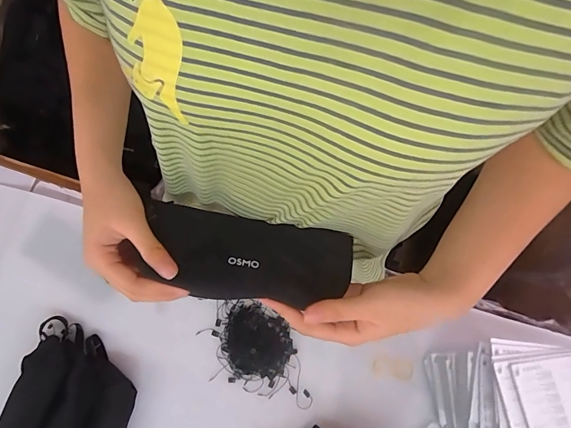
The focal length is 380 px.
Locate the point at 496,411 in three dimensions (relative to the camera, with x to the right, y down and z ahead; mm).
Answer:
(228, 222, 448)

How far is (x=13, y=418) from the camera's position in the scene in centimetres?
41.3

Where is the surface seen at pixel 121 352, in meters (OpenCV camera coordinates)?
(-0.243, 0.205, 0.516)

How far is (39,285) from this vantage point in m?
0.520

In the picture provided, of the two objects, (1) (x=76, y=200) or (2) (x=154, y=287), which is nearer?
(2) (x=154, y=287)

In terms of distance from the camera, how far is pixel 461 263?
1.134 ft

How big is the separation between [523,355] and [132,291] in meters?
0.433

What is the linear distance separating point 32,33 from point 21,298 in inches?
26.82

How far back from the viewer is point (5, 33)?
0.880m

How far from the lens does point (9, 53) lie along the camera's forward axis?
85.2cm

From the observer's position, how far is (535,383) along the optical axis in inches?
17.76

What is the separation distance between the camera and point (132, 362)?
51.4cm

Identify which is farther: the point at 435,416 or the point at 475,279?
the point at 435,416

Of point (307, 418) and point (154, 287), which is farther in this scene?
point (307, 418)

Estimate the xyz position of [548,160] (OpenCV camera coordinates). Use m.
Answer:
(0.207, -0.042, 0.345)

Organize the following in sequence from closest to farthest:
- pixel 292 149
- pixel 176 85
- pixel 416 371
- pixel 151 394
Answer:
pixel 176 85 < pixel 292 149 < pixel 151 394 < pixel 416 371

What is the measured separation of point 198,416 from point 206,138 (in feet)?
1.397

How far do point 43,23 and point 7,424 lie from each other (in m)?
0.880

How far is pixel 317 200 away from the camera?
27.5 cm

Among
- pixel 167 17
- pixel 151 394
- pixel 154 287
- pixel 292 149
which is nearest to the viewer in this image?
pixel 167 17

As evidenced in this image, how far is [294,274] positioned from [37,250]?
0.442m

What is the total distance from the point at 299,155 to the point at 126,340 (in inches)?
17.14

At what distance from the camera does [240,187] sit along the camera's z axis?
1.022 ft
